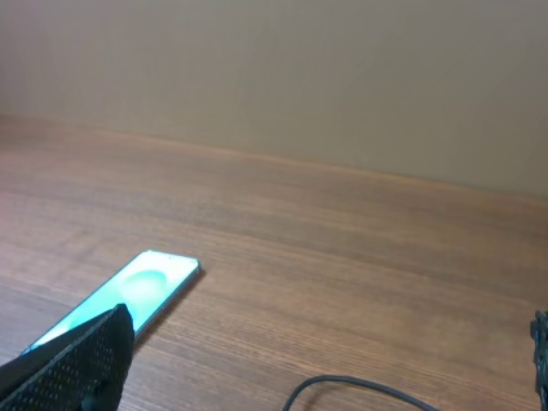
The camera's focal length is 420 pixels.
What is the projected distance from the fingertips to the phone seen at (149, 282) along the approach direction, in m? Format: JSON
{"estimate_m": 0.24}
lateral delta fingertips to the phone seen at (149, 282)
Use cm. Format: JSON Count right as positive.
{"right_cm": -17}
